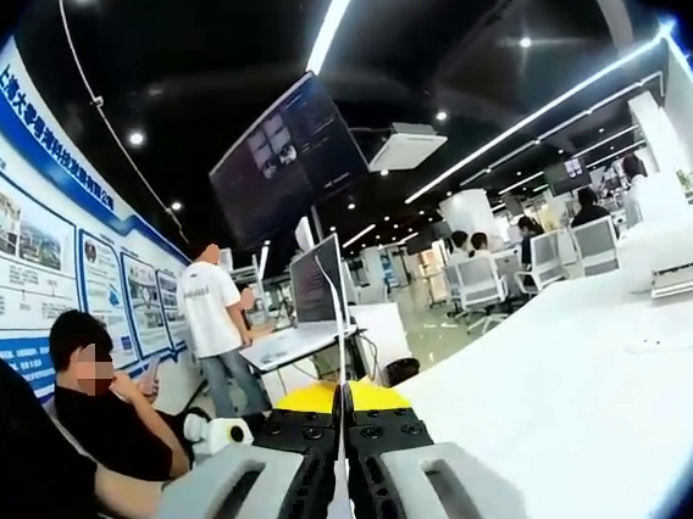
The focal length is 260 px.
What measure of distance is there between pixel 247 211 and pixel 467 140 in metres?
4.20

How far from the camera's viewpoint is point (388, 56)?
6.303 feet

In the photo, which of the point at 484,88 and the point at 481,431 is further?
the point at 484,88

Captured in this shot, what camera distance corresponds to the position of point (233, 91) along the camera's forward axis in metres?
1.93

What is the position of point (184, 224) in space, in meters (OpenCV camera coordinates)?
(-2.973, -0.664, 4.045)

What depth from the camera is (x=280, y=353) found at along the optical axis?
561 millimetres

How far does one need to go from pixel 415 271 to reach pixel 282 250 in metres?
2.83

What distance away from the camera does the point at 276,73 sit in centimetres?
189.0

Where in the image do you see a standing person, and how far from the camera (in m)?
[219,324], 1.547 m

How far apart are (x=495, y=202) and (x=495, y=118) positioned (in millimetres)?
3039

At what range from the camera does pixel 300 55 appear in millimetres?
1747

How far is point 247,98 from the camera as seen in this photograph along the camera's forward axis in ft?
6.81

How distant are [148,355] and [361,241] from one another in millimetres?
4345

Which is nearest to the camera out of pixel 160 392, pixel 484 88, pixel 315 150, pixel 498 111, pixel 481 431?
pixel 481 431

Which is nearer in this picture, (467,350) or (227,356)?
(467,350)

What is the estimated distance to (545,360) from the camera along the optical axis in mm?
352

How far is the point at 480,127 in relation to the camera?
3362 millimetres

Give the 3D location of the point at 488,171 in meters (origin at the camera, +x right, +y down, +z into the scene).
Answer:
(3.249, -2.039, 4.992)
